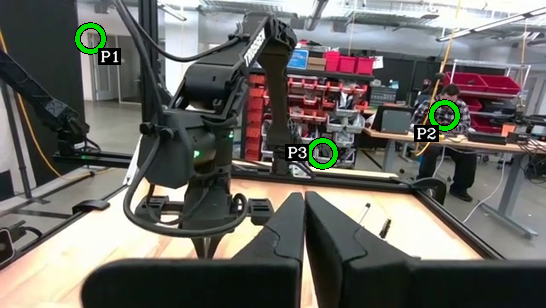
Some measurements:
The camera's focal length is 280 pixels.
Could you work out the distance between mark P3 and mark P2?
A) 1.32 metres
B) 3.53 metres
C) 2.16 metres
A)
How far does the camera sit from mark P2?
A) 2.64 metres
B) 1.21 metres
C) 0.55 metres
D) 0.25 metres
A)
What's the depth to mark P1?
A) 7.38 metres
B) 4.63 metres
B)
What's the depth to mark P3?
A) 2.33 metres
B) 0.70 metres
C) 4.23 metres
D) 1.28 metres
A)
